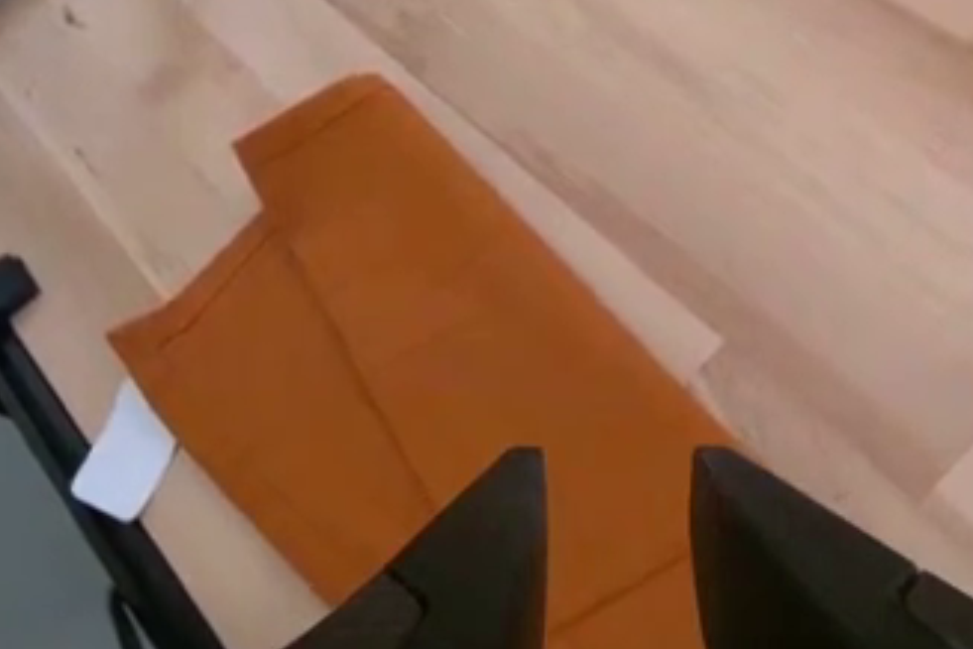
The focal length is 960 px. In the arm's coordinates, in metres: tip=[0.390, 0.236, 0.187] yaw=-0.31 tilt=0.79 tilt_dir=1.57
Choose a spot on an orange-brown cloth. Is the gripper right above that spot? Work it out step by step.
Orange-brown cloth: pixel (385, 343)
Spot straight below the gripper: (771, 621)
Error right in the image ~ -0.132 m
Error up in the image ~ 0.100 m
Image right, in the arm's axes = (cos(yaw), sin(yaw)) = (cos(-0.31), sin(-0.31)) = (0.952, -0.305)
Image up, in the arm's axes = (-sin(yaw), cos(yaw)) = (0.305, 0.952)
Move = error right * image right + error up * image up = -0.132 * (0.952, -0.305) + 0.100 * (0.305, 0.952) = (-0.095, 0.135) m
Target = tip + move = (0.390, 0.236) + (-0.095, 0.135) = (0.295, 0.371) m
Length of the move = sqrt((-0.095)**2 + 0.135**2) = 0.165 m
Lined up (within 0.02 m)? 0.165 >= 0.02, so no
